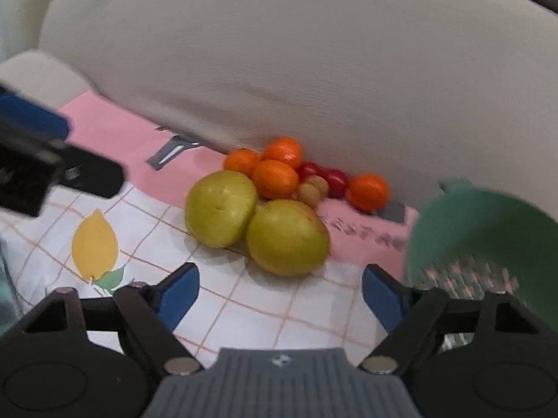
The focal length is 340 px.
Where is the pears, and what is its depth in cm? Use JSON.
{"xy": [220, 208], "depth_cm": 26.1}
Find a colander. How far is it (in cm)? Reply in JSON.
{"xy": [507, 272], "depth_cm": 26.4}
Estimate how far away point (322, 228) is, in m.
0.26
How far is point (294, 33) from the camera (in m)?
0.34
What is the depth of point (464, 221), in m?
0.25
